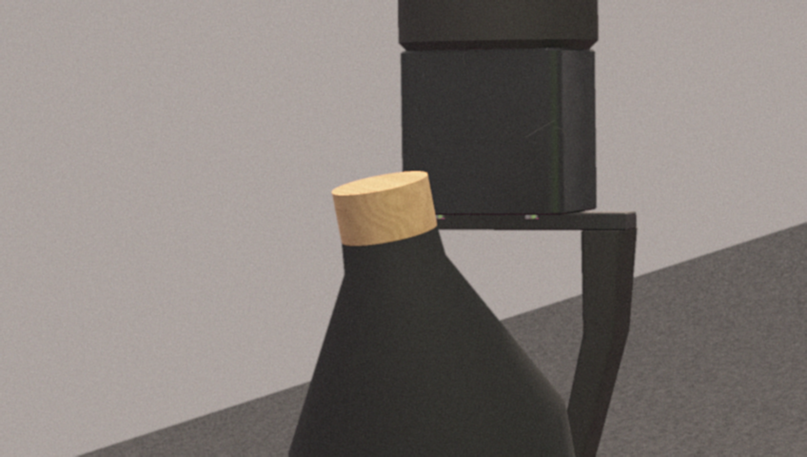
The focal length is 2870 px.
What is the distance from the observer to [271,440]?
5353mm

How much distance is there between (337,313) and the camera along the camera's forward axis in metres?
0.880

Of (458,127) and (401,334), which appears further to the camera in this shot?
(458,127)

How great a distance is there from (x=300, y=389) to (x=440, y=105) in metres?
4.752

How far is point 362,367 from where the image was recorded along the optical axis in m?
0.866

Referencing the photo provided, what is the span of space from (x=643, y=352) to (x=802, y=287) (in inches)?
18.62

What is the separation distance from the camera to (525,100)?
97.9 cm

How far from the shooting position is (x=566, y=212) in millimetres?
984

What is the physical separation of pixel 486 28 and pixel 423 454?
0.182 metres

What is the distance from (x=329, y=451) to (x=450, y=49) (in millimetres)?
176

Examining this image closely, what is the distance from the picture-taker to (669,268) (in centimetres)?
620.2

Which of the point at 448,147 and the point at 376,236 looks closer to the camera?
the point at 376,236

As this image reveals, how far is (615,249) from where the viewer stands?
98.4cm

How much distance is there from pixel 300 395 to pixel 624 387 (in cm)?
74.9

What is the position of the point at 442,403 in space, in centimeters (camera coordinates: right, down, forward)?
(1.2, 5.2, 85.7)

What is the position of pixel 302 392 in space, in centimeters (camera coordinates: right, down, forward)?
(-20.1, 32.6, 569.5)

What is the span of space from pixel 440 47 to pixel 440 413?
17.2 cm

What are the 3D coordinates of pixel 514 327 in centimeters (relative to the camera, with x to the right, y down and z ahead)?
(22.9, 20.3, 592.2)

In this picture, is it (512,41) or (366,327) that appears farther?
(512,41)

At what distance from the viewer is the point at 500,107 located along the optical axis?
983 mm

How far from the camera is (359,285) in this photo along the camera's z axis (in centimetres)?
87.4
